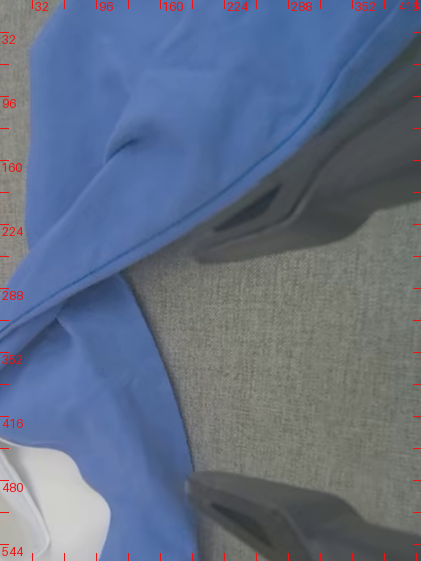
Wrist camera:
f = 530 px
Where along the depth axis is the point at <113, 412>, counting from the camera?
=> Approximately 18.2 cm.
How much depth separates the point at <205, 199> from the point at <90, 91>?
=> 3.2 cm.
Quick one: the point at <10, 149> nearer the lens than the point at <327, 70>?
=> no
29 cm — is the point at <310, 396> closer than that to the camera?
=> yes
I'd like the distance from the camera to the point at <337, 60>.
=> It's 15.1 cm away.
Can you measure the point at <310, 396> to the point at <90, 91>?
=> Around 13.0 cm.
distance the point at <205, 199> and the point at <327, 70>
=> Best guess: 4.5 cm.
